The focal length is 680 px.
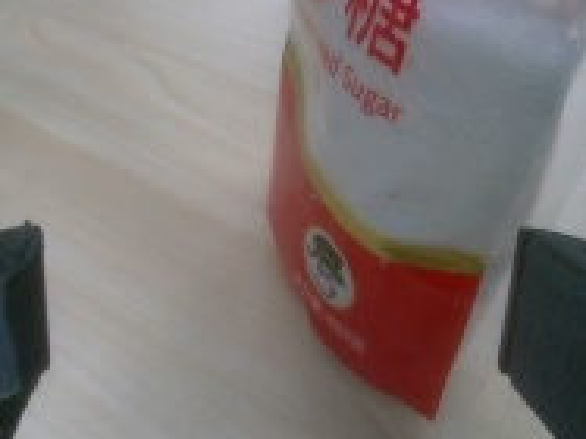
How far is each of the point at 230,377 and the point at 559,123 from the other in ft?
0.365

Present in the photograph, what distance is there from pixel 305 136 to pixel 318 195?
0.050ft

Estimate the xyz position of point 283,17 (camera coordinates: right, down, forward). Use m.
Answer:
(-0.006, -0.106, 0.361)

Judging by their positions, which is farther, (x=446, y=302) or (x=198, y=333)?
(x=198, y=333)

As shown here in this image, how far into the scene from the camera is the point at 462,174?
0.133 metres

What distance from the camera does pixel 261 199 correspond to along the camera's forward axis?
9.87 inches

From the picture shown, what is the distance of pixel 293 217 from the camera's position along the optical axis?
195mm

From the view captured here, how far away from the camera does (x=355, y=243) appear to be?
15.9 centimetres

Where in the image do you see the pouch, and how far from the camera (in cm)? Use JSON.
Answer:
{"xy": [471, 108], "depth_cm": 12.5}

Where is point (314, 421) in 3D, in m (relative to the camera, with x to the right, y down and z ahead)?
(0.005, 0.054, 0.183)

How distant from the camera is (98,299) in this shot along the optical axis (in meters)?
0.207

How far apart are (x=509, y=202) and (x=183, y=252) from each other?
0.401ft

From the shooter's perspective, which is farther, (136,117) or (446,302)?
(136,117)

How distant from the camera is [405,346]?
167 millimetres

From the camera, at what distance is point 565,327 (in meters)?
0.088

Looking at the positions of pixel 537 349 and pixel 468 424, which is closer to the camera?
pixel 537 349

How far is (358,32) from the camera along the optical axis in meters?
0.140
